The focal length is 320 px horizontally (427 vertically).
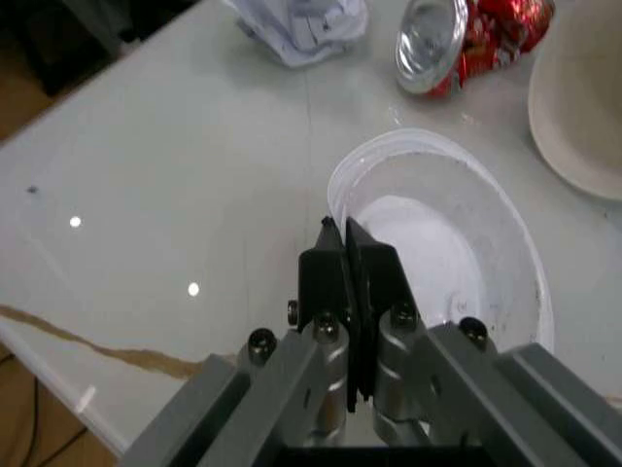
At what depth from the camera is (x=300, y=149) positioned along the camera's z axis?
201 millimetres

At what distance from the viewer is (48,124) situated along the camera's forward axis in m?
0.210

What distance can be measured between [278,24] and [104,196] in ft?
0.484

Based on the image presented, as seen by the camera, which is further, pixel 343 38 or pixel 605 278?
pixel 343 38

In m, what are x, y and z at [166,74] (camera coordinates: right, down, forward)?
(-0.110, -0.094, 0.242)

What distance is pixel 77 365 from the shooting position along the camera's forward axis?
5.26 inches

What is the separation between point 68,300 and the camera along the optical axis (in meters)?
0.148

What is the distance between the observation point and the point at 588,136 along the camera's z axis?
0.618 ft

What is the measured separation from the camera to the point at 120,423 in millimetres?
123

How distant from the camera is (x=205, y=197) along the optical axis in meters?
0.180

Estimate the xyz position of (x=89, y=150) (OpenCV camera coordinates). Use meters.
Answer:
(-0.139, -0.041, 0.198)

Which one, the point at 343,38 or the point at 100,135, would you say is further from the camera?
the point at 343,38

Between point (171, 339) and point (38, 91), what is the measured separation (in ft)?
6.586

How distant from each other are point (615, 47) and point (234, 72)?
24.0cm

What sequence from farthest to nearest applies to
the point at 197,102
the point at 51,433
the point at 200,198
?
the point at 51,433, the point at 197,102, the point at 200,198

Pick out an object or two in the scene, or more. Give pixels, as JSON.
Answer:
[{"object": "round white plastic lid", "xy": [437, 244]}, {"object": "crushed red can", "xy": [466, 40]}]

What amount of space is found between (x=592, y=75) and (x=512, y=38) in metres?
0.072

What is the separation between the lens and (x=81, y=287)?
15.1cm
